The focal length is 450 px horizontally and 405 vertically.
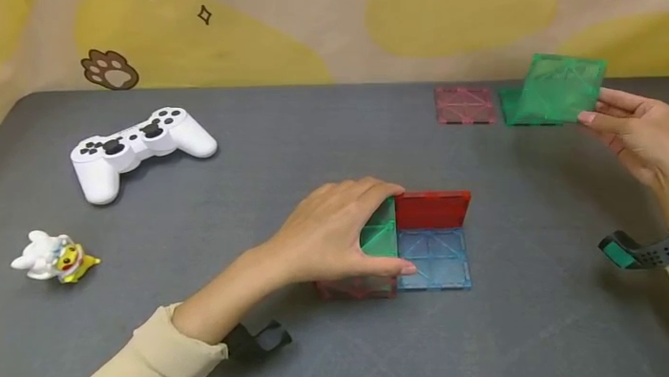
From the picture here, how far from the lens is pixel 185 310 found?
0.354 metres

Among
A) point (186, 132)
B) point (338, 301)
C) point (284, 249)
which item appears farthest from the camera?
point (186, 132)

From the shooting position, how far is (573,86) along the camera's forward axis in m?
0.450

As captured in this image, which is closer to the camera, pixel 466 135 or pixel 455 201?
pixel 455 201

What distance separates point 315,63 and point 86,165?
314mm

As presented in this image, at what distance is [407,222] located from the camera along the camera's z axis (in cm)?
48.2

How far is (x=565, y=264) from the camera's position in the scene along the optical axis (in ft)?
1.486

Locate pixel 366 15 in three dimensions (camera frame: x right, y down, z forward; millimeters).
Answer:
(41, -243, 559)

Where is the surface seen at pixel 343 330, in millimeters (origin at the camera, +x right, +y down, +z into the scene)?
(10, 151, 439)

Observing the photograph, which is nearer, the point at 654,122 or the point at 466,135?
the point at 654,122

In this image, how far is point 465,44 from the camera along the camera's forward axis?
1.905ft

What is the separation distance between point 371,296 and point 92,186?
13.76 inches

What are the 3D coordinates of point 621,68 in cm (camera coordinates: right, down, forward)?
(41.0, -19.0, 60.1)

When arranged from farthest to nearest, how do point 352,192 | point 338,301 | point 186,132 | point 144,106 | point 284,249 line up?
point 144,106
point 186,132
point 338,301
point 352,192
point 284,249

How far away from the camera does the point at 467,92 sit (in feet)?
2.034

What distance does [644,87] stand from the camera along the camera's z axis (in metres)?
0.661

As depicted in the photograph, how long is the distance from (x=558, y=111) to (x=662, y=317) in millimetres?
247

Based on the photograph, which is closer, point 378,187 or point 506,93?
point 378,187

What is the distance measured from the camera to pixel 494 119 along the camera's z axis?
58.9 centimetres

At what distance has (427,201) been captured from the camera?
1.444ft

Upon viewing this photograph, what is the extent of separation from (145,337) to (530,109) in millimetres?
427

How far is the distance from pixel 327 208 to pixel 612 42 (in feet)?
1.565

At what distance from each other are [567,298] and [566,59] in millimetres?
275
